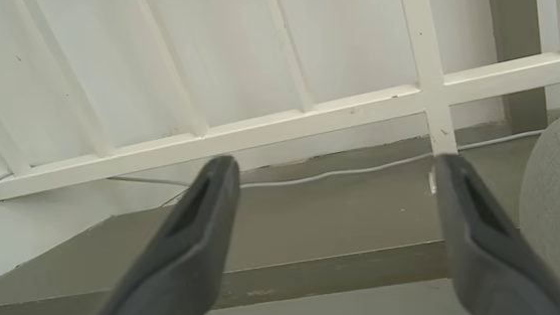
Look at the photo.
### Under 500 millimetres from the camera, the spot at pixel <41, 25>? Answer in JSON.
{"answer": false}

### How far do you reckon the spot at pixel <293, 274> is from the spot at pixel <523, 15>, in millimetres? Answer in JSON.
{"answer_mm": 592}

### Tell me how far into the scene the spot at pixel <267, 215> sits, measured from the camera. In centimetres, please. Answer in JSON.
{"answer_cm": 90.8}

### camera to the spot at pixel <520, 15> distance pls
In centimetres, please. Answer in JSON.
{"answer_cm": 81.9}

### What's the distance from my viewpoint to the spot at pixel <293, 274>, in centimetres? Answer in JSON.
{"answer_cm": 77.9}

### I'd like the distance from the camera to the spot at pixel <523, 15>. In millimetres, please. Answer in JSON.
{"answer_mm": 819}

